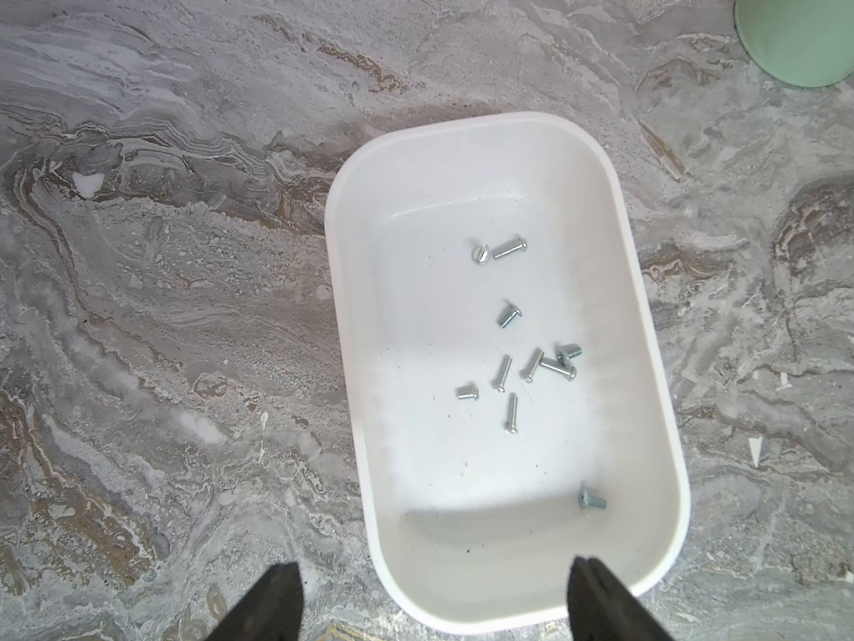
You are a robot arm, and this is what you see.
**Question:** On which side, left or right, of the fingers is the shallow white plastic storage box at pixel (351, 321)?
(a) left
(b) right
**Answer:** (a)

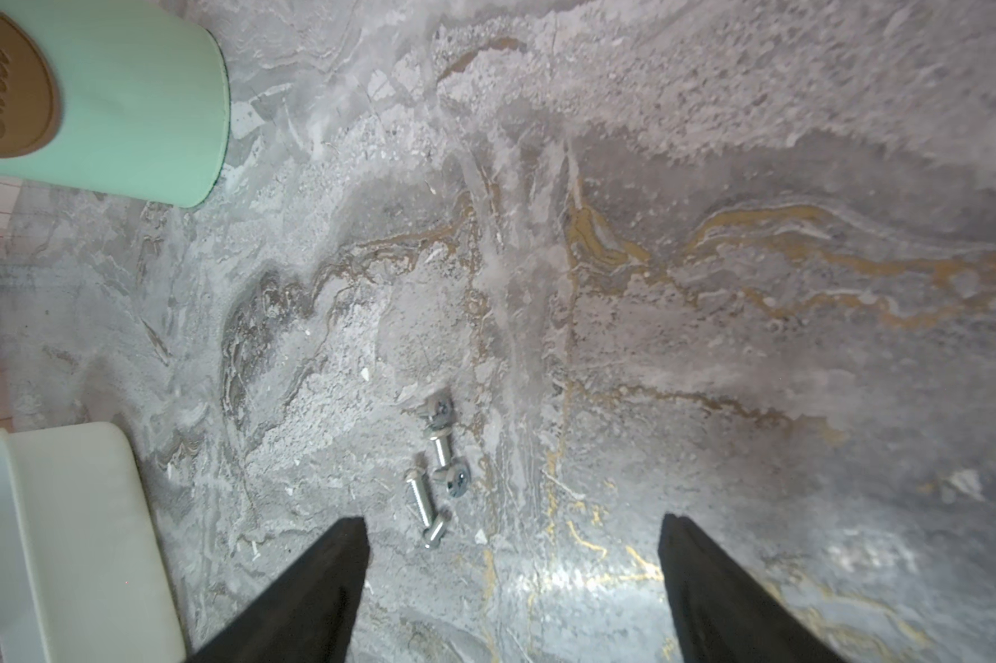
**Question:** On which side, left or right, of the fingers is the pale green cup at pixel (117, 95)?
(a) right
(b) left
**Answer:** (b)

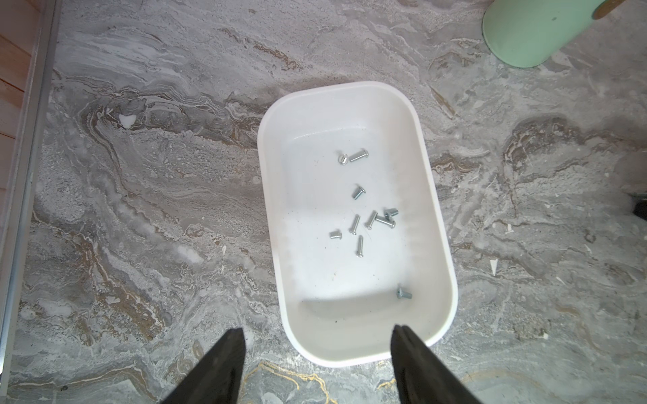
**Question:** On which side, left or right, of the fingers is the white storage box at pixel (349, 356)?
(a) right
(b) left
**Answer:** (a)

